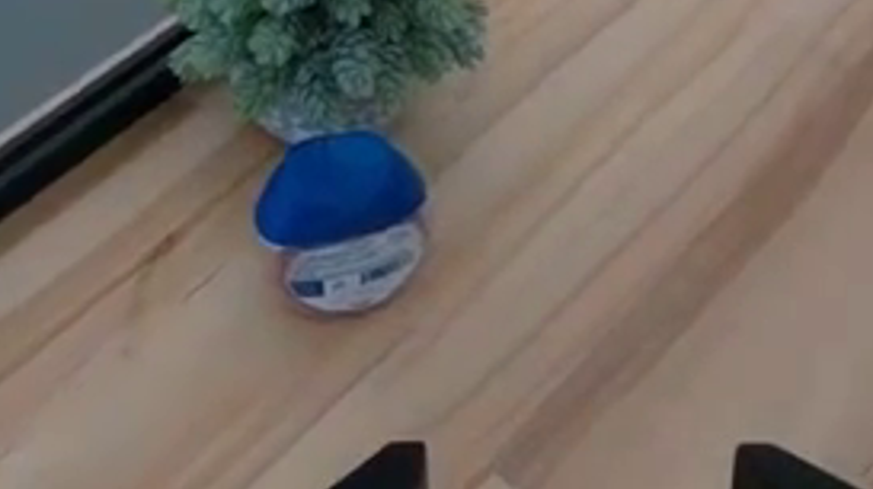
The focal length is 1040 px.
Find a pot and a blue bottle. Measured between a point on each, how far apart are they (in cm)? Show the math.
Pot: pixel (324, 123), depth ≈ 45.2 cm
Blue bottle: pixel (337, 215), depth ≈ 40.8 cm
Difference across the image ≈ 4.6 cm
Depth difference = 45.2 - 40.8 = 4.4 cm
Straight-line distance = √(difference across the image² + depth difference²) = √(4.6² + 4.4²) = 6.4 cm
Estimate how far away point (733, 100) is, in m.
0.558
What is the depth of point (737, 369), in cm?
48.4
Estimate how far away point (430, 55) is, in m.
0.452
